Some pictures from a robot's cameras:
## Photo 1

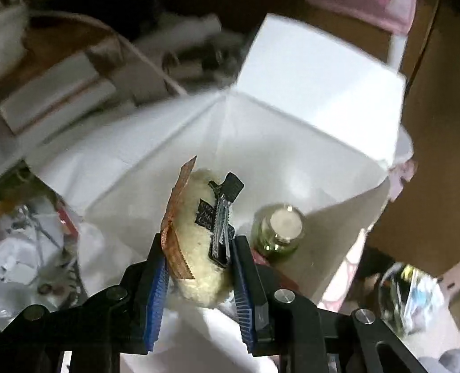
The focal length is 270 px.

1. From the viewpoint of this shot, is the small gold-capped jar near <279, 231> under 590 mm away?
Yes
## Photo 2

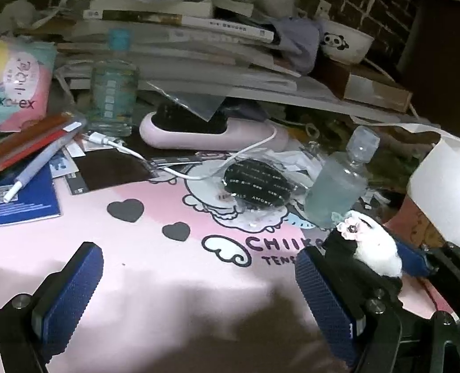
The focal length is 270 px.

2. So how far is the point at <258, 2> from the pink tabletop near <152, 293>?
476 mm
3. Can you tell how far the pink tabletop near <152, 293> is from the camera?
156 mm
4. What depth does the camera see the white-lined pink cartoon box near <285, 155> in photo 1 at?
235 mm
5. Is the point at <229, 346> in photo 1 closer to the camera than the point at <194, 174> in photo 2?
Yes
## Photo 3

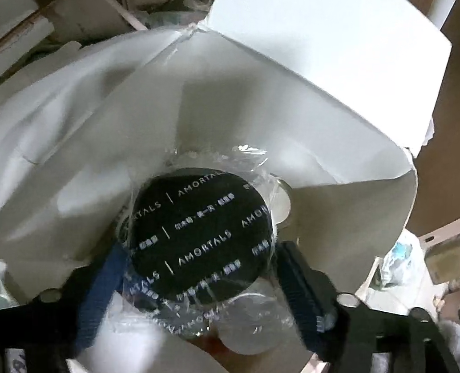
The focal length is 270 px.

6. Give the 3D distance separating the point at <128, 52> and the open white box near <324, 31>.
98 mm
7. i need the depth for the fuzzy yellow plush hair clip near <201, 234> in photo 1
112 mm
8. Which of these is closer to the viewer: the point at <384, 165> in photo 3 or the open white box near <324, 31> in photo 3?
The open white box near <324, 31> in photo 3
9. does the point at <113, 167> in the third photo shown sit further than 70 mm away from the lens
Yes
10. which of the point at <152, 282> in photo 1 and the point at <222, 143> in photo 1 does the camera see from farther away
The point at <222, 143> in photo 1
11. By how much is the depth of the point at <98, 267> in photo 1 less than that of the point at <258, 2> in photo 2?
271 mm
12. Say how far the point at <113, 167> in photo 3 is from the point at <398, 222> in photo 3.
157 mm
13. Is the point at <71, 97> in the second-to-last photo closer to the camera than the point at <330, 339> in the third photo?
No
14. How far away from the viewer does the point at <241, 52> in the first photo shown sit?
449 mm
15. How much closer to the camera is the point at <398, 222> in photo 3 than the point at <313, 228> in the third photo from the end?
153 mm
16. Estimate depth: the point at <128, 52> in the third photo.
113 mm
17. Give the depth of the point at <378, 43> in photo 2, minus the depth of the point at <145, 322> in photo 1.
614 mm
